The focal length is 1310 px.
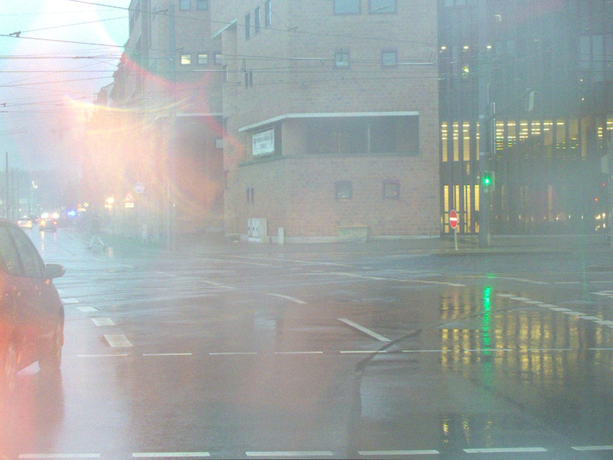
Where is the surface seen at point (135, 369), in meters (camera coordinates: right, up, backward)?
(-1.23, -1.00, -9.48)

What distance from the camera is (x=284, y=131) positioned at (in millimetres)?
70596

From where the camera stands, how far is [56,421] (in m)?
9.44

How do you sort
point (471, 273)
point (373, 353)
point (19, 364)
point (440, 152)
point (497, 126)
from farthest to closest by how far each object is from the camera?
1. point (440, 152)
2. point (497, 126)
3. point (471, 273)
4. point (373, 353)
5. point (19, 364)

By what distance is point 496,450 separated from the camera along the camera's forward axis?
841 centimetres

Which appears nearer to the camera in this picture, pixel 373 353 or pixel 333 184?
pixel 373 353

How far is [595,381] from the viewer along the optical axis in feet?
139

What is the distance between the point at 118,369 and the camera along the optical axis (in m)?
9.56

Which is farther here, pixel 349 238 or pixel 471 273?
pixel 349 238

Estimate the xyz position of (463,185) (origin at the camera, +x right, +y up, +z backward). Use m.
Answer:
(7.98, 2.22, -66.68)

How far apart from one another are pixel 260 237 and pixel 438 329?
12679 mm

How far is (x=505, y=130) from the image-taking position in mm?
58149

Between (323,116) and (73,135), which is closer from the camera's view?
(73,135)

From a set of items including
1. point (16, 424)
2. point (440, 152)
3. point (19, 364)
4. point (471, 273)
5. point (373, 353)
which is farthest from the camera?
point (440, 152)

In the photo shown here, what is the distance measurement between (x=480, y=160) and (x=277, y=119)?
38.6ft

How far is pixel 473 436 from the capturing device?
9013 mm

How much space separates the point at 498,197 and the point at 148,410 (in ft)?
164

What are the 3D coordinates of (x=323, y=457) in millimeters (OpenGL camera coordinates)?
(102, -1395, -8106)

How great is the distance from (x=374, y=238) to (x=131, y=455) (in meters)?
57.2

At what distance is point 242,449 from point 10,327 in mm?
2223

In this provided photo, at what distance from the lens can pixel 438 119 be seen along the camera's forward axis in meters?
66.4

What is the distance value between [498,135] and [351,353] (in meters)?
45.4

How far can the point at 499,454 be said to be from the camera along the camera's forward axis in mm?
8256
